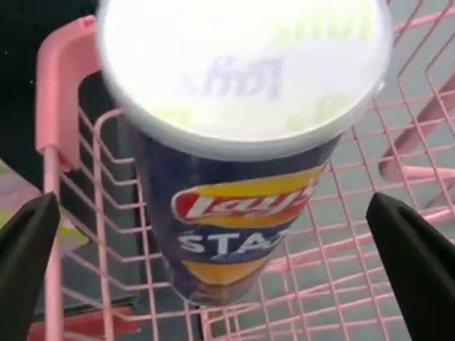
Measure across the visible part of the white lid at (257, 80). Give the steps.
Actual size ≈ 6.0 cm
Opposite edges: (106, 80), (382, 80)
Size in pixels = 382 - 106 = 276 px
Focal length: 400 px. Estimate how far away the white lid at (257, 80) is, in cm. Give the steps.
Distance = focal length * actual size / size in pixels = 400 * 6.0 / 276 = 8.7 cm
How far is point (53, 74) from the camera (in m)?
0.216
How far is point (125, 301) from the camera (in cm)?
39.1
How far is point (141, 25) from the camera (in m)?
0.092
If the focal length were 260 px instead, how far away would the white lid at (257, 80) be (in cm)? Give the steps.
Distance = focal length * actual size / size in pixels = 260 * 6.0 / 276 = 5.7 cm
